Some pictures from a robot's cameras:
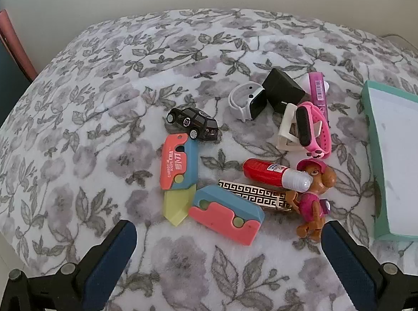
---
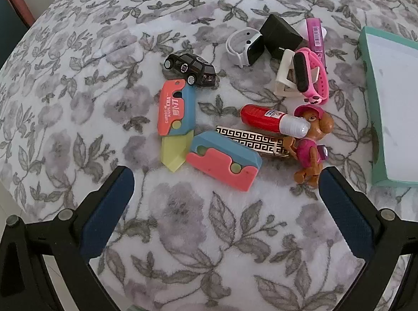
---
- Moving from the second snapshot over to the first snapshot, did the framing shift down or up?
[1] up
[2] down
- [1]
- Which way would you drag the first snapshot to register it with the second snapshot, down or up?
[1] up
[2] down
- [1]
